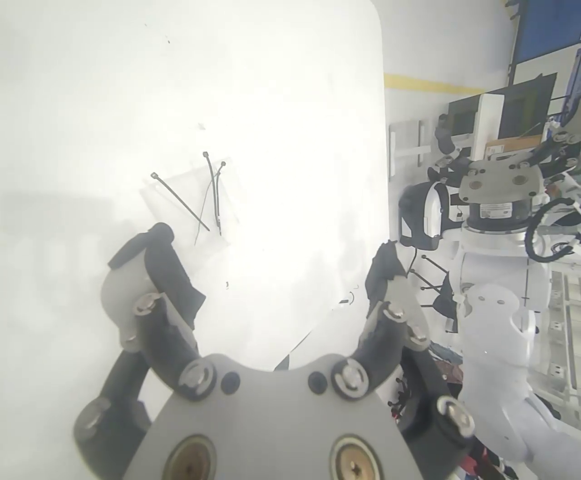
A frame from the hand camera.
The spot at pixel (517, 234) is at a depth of 26.0 centimeters.
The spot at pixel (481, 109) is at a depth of 141.8 centimeters.
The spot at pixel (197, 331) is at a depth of 27.6 centimeters.
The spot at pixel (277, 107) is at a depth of 30.7 centimeters.
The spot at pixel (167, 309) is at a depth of 7.8 centimeters.
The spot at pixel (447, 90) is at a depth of 258.0 centimeters.
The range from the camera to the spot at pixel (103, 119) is 19.0 centimeters.
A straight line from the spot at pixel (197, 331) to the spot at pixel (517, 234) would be 43.8 centimeters long.
